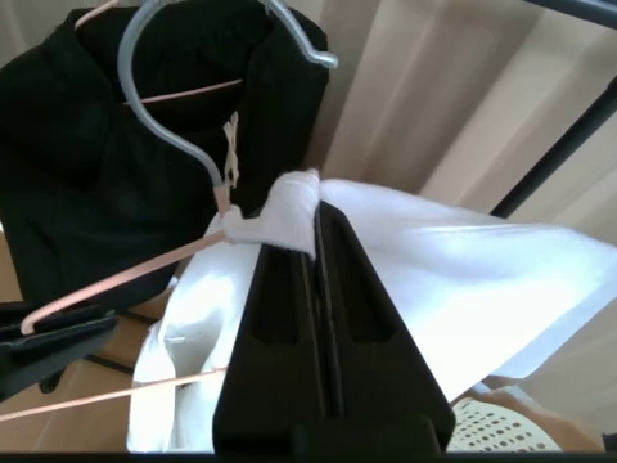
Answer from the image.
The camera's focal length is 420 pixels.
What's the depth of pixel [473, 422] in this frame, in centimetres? about 119.0 cm
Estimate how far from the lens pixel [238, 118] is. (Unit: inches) about 20.2 in
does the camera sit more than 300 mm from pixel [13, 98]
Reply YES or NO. YES
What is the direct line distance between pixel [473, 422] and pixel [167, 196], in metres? about 1.097 m
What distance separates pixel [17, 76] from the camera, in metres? about 0.350 m
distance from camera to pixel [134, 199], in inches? about 19.8 in
